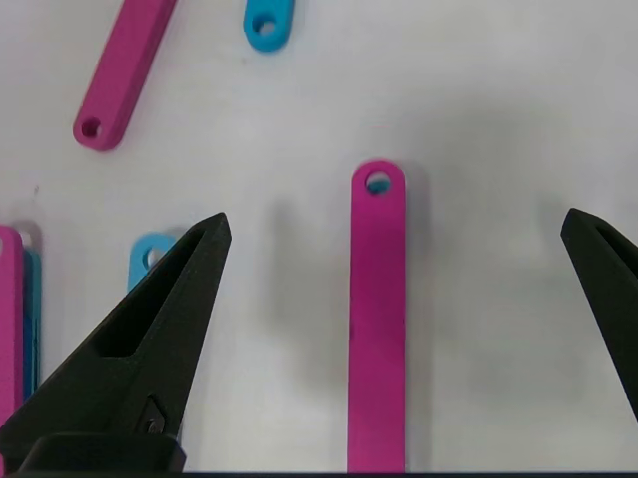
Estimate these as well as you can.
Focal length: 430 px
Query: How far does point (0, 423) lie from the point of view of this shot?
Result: Its depth is about 173 mm.
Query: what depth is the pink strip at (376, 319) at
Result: About 148 mm.
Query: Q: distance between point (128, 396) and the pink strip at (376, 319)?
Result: The distance is about 90 mm.
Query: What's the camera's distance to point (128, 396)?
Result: Roughly 74 mm from the viewpoint.
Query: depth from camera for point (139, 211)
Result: Roughly 186 mm.
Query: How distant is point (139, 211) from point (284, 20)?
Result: About 98 mm apart.
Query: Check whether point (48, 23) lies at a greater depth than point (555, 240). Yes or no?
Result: Yes
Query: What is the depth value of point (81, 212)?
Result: It's 192 mm away.
